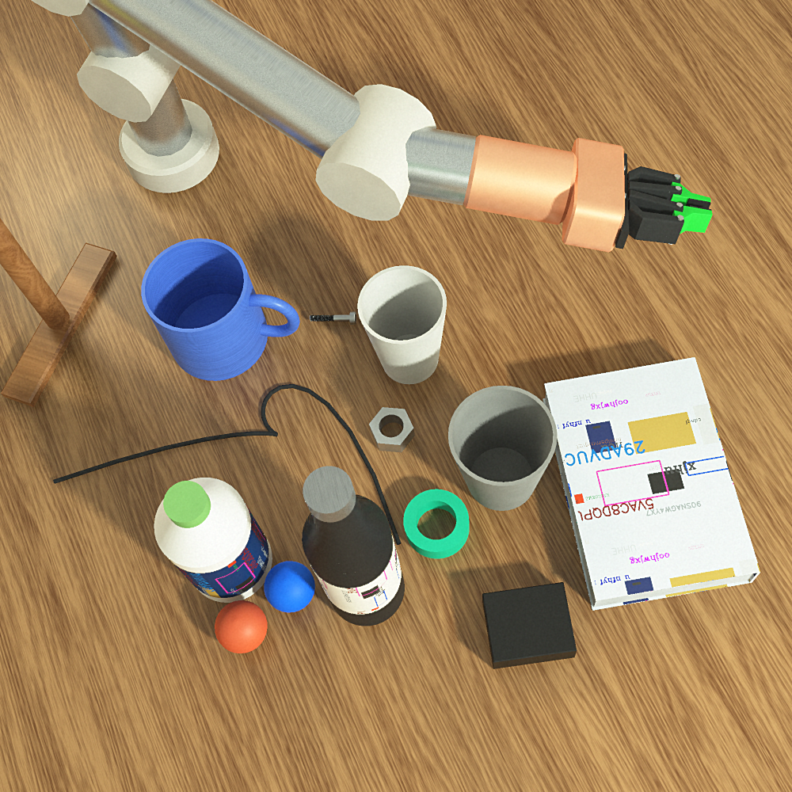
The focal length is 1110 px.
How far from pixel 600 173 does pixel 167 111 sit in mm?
394

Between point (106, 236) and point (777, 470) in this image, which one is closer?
point (777, 470)

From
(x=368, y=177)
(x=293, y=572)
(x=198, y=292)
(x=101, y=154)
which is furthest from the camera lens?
(x=101, y=154)

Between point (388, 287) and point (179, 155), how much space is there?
263 mm

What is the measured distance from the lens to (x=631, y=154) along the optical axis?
3.350ft

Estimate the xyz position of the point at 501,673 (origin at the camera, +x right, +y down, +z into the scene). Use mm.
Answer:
(80, 209, 837)

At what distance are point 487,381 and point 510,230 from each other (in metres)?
0.151

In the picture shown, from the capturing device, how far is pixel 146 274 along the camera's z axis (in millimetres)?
901

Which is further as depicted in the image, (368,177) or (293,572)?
(293,572)

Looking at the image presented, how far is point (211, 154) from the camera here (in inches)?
40.64

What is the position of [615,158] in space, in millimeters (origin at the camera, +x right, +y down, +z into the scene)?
(164, -177, 828)

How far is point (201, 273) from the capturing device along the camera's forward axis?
95.5cm

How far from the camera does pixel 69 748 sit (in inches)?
33.03

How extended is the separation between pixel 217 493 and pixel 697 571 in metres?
0.358

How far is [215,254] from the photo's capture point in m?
0.926

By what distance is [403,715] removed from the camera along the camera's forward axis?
83.0 centimetres

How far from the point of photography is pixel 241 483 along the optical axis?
91.7 cm
